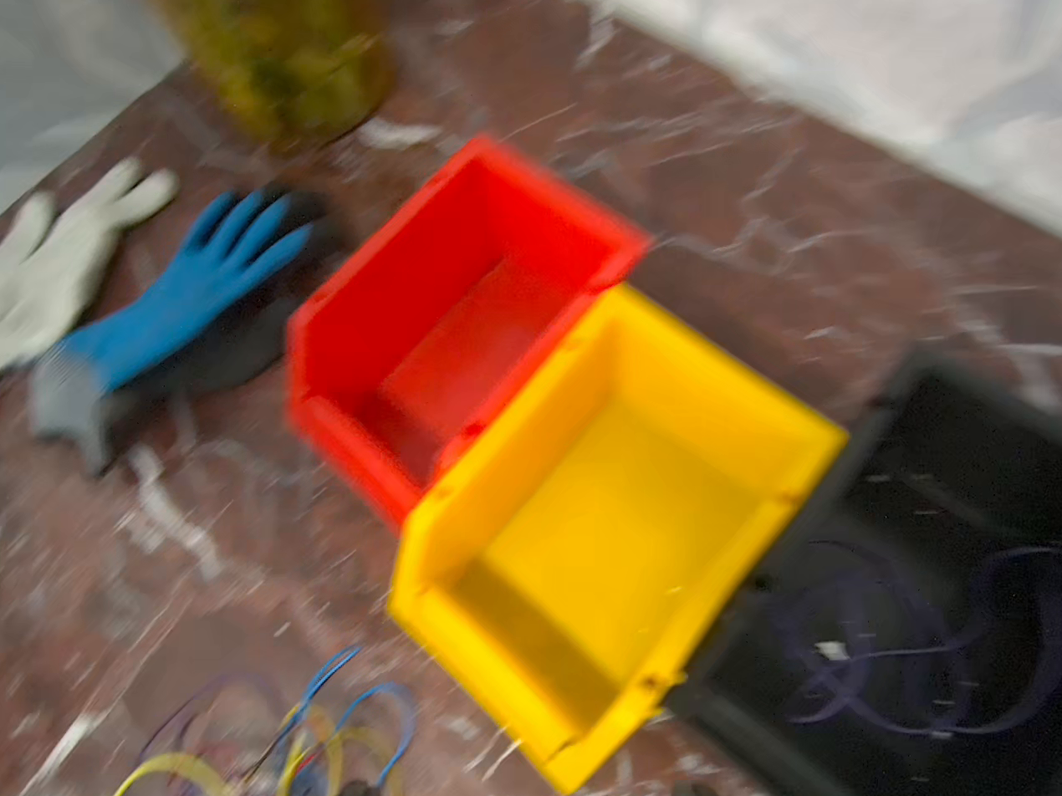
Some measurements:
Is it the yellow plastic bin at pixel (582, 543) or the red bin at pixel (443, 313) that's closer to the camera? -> The yellow plastic bin
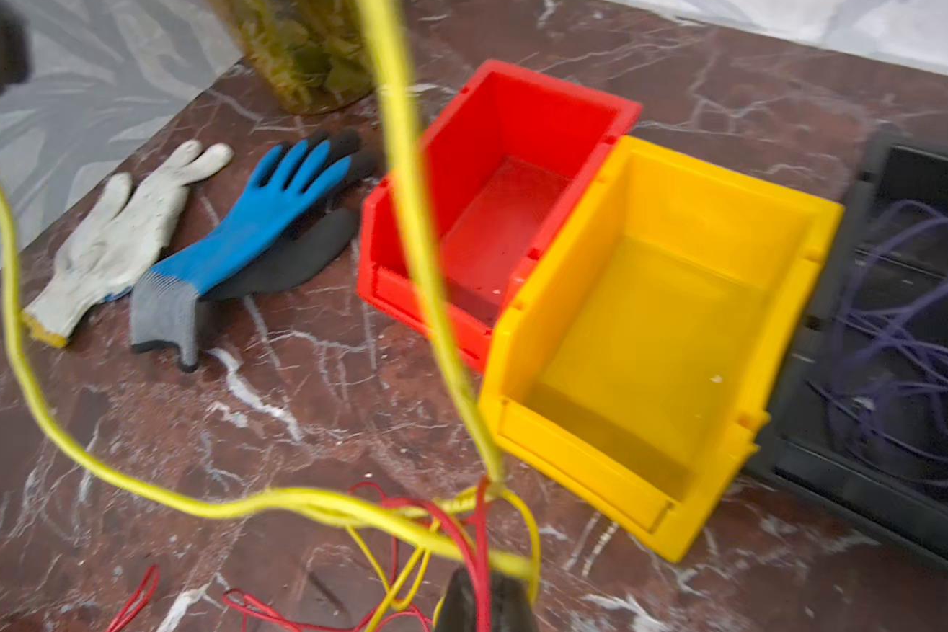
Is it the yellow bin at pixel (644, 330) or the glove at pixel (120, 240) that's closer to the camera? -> The yellow bin
